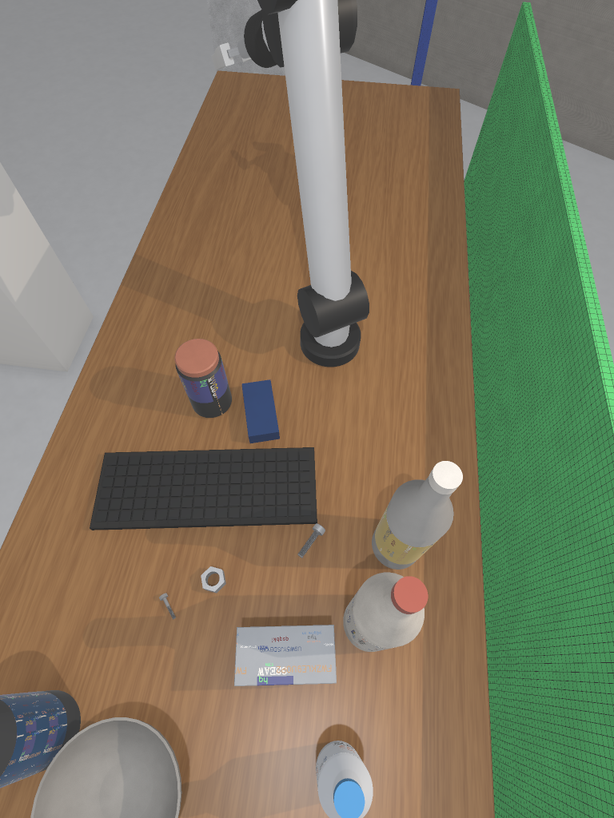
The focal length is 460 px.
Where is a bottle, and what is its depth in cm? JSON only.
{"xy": [385, 612], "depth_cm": 45.7}
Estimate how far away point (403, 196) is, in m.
1.137
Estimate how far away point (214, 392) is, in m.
0.762
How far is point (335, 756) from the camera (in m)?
0.502
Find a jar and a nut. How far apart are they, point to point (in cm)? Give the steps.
Jar: at (203, 377), depth ≈ 72.0 cm
Nut: at (206, 576), depth ≈ 68.4 cm
Difference across the image ≈ 29.9 cm
Depth difference = 72.0 - 68.4 = 3.6 cm
Straight-line distance = √(difference across the image² + depth difference²) = √(29.9² + 3.6²) = 30.1 cm
